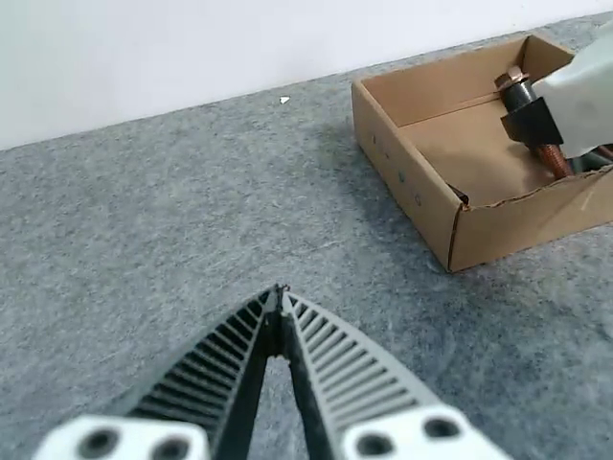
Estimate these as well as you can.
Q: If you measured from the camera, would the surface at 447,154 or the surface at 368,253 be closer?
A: The surface at 368,253
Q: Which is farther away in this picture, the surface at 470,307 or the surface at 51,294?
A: The surface at 51,294
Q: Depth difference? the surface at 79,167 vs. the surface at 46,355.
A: About 14.6 cm
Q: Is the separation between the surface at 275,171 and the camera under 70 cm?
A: Yes
